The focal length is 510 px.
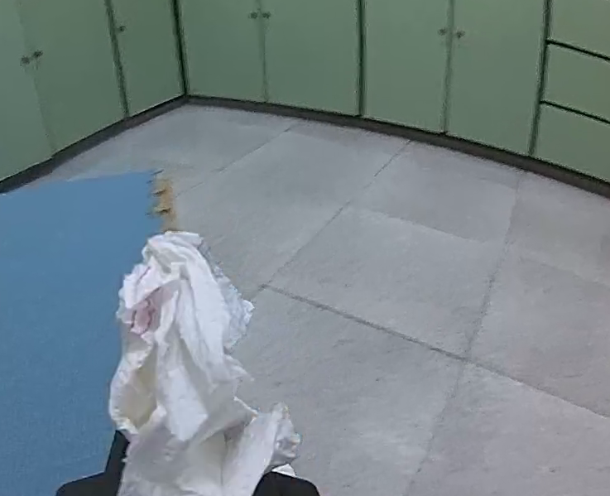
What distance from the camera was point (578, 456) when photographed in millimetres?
779

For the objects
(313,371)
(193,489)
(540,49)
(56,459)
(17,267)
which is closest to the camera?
(193,489)

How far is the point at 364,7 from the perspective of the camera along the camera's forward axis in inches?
72.39

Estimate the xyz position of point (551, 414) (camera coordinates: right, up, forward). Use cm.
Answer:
(49.3, -29.5, 86.5)

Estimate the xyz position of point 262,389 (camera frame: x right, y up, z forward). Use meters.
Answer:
(-0.073, -0.258, 0.902)

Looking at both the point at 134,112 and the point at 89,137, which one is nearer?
the point at 89,137

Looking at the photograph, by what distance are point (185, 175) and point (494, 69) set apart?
1207 mm

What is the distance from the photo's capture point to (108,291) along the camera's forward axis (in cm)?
30.3

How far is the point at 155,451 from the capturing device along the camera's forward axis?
0.270 ft

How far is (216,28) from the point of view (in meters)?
2.173

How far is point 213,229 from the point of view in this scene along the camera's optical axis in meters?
1.391

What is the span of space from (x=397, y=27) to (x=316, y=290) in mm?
1207

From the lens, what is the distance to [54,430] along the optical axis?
0.211 m

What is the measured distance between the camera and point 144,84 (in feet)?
7.077

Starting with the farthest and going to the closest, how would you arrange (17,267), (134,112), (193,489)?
(134,112) > (17,267) > (193,489)

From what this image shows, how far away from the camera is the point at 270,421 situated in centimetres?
9.6

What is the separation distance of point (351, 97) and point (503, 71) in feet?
2.140

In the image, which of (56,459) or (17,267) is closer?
(56,459)

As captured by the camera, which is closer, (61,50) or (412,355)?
(412,355)

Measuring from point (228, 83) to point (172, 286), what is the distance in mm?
2360

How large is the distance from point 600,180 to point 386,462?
1503mm

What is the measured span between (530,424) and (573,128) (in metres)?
1.271

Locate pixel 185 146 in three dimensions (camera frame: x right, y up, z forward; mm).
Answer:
(-462, 409, 1964)
